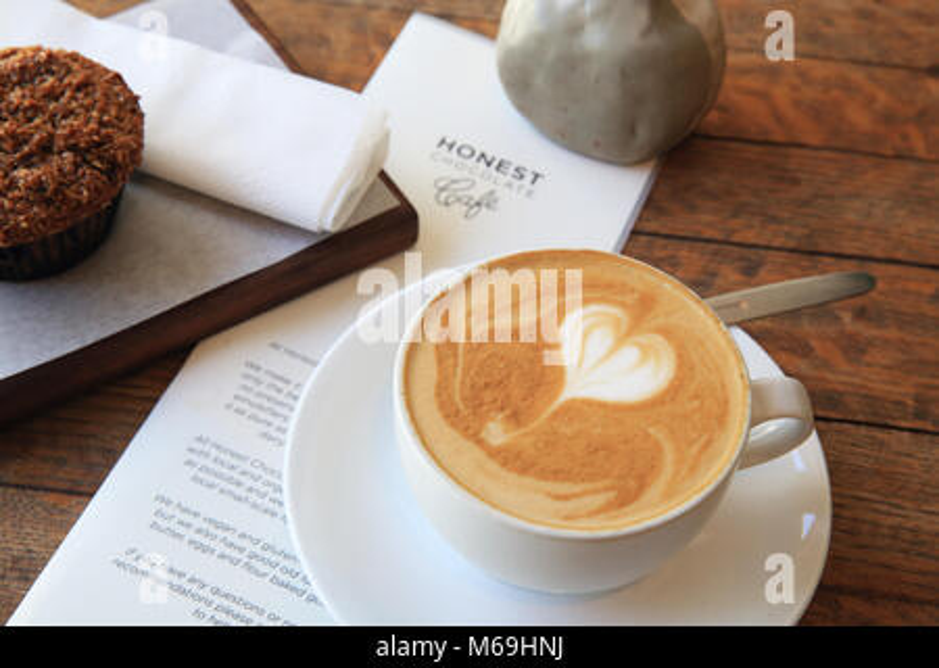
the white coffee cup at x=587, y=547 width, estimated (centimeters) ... 10.0
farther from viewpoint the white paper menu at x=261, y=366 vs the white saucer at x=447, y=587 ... white paper menu
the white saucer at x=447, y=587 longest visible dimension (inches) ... 6.0
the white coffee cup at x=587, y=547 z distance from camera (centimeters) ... 37.0
